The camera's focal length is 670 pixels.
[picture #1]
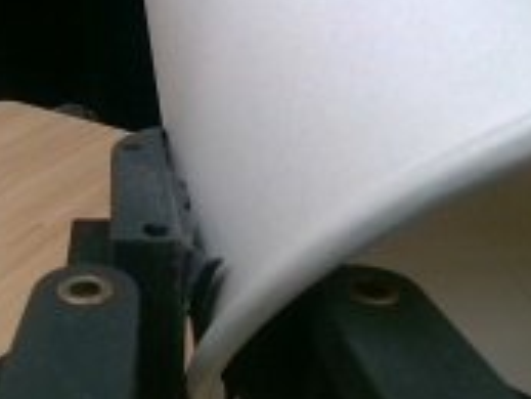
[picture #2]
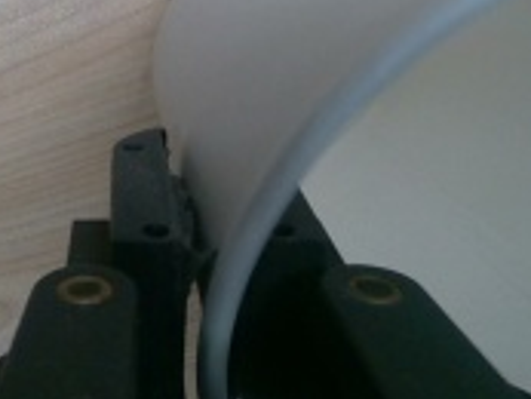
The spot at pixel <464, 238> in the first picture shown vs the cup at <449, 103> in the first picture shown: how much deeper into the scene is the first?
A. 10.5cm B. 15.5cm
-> A.
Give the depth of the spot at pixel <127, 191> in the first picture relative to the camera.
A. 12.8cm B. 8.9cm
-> B.
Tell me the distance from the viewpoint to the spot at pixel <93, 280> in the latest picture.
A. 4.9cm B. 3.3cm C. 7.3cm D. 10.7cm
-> C.
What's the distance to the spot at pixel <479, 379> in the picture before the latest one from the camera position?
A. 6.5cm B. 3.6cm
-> A.
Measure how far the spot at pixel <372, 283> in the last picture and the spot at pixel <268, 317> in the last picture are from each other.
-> 1.3cm
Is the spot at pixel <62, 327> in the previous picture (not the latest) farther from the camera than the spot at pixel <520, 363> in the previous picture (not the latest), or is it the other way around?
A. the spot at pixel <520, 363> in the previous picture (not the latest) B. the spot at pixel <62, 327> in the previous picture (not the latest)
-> A.
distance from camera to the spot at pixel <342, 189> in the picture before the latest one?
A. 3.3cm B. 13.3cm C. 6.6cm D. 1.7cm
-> C.
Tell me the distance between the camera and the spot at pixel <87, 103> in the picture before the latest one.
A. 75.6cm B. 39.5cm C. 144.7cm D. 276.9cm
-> C.
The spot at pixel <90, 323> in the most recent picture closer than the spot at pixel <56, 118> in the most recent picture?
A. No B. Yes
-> B.
